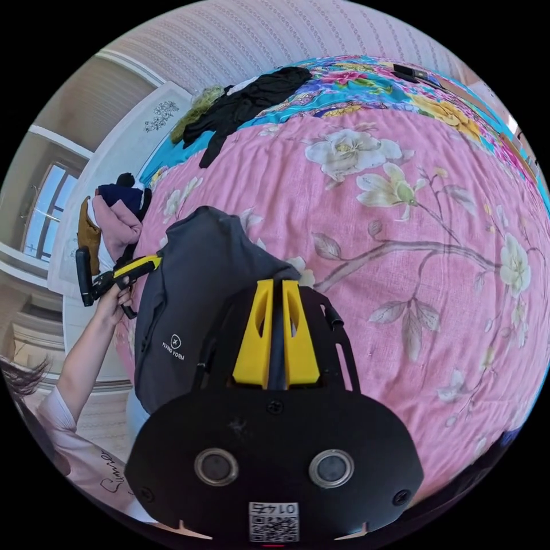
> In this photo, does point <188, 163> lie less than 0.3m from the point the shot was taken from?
no
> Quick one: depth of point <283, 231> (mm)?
183
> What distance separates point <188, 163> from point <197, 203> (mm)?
273
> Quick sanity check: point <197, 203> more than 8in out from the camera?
yes
